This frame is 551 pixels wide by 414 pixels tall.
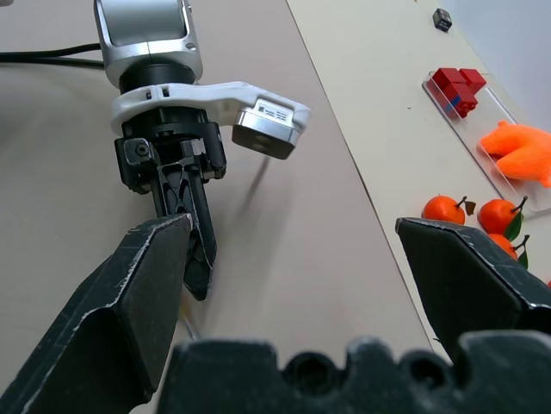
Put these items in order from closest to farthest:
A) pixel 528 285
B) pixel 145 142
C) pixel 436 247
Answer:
pixel 528 285 → pixel 436 247 → pixel 145 142

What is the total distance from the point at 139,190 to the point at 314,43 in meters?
0.37

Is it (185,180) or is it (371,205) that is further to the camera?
(371,205)

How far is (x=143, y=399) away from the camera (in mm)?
68

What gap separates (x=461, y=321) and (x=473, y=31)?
74.1 centimetres

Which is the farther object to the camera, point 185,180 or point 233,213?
point 233,213

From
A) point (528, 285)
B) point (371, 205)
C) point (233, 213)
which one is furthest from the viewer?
point (371, 205)

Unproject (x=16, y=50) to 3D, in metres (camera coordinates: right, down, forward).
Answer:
(-0.224, -0.134, 0.293)

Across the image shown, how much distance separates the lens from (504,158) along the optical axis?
434 millimetres

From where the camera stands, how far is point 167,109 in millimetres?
184

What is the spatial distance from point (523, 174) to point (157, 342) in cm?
49.2

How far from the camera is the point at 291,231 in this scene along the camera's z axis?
0.29 meters

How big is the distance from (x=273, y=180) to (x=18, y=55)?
0.24 meters

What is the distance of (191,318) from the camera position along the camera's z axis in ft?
0.75

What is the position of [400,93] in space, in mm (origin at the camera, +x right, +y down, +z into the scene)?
(177, -153, 470)

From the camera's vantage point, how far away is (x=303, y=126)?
0.690 feet

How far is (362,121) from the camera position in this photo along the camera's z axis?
41.1cm

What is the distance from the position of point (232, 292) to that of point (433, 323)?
18.0 cm

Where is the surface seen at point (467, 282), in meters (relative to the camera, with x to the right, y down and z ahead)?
(0.041, 0.016, 0.071)

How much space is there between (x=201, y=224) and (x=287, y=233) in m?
0.12

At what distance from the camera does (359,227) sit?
325mm

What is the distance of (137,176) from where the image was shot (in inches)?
7.25
